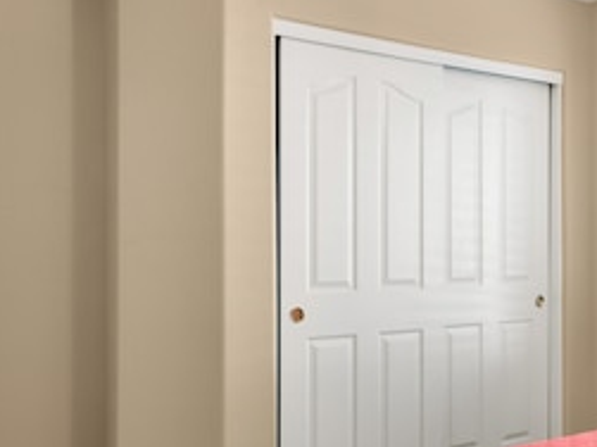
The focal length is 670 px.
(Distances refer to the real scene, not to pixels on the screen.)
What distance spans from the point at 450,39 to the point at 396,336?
142 cm

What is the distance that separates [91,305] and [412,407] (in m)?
1.50

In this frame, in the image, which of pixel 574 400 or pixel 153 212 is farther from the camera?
pixel 574 400

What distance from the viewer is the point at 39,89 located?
3.20m

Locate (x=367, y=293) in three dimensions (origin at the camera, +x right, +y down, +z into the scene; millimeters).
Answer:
(326, 311, 2974)

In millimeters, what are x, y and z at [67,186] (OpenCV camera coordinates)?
(-946, -157, 3225)

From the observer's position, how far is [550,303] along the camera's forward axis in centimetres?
336

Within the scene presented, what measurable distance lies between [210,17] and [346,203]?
0.91 meters

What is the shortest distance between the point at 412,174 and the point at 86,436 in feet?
6.04

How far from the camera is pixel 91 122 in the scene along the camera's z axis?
3.25 meters

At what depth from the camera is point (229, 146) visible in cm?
274

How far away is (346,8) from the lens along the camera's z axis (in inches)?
115

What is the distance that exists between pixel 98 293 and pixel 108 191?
1.54ft

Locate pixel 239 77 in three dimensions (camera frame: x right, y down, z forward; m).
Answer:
(-0.20, -0.57, 2.76)

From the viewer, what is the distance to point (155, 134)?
283 cm

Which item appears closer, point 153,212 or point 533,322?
point 153,212

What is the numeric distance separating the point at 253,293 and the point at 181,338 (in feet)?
1.05

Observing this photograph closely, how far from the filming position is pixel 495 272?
3.24 metres

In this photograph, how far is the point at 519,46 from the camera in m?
3.27

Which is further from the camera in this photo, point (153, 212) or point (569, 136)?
point (569, 136)

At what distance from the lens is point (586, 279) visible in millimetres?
3367
